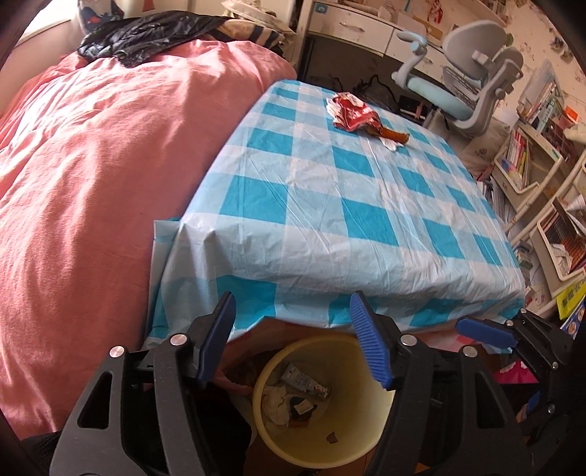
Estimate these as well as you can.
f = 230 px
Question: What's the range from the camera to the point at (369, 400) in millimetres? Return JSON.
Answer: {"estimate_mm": 316}

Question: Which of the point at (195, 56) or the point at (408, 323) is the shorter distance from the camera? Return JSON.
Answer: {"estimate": "point at (408, 323)"}

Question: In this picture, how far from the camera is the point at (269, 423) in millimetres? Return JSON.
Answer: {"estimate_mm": 379}

